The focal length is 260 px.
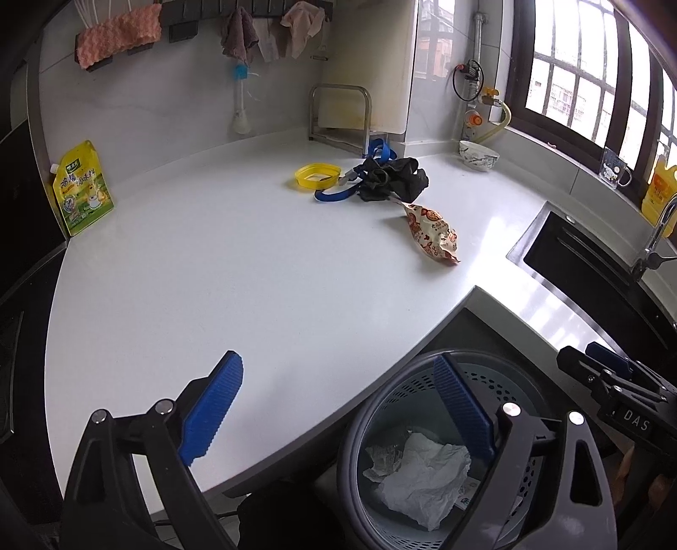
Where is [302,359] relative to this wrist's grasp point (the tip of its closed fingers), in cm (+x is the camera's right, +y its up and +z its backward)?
(-2.8, -2.4, -6.2)

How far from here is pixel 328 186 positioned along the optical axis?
1.326 ft

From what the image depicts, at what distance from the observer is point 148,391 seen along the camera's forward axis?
0.155 meters

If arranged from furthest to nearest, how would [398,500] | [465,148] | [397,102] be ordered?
[465,148] > [397,102] > [398,500]

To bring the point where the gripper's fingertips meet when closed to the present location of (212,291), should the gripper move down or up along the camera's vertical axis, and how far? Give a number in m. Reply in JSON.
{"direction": "up", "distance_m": 0.027}

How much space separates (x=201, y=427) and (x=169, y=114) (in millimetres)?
607

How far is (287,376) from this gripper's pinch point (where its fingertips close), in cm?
7.3

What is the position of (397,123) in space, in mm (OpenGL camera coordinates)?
(118, 321, -439)

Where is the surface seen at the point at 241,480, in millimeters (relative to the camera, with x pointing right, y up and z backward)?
(-69, -139, -134)

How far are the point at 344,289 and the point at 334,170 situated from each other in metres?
0.272

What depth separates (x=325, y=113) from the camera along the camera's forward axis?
0.565 meters

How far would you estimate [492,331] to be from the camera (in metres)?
0.275

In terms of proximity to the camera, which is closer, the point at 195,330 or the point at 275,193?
the point at 195,330

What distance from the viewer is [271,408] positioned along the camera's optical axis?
0.163 metres

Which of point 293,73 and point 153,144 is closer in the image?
point 153,144

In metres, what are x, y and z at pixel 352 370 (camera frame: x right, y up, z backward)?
(0.010, -0.066, -0.189)

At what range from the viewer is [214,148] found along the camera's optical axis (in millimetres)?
498

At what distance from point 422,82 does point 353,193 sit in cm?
37.2

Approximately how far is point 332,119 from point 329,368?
601 mm

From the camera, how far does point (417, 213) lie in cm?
31.0

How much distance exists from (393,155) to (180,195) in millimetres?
388

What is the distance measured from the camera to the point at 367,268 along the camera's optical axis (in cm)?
27.2

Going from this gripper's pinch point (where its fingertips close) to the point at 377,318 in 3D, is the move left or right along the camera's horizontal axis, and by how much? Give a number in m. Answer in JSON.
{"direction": "right", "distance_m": 0.034}

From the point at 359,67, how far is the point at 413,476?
799 millimetres

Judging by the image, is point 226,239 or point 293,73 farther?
point 293,73

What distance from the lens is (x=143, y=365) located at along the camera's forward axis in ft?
0.557

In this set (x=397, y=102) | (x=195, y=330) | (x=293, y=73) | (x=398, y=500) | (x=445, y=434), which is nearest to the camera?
(x=195, y=330)
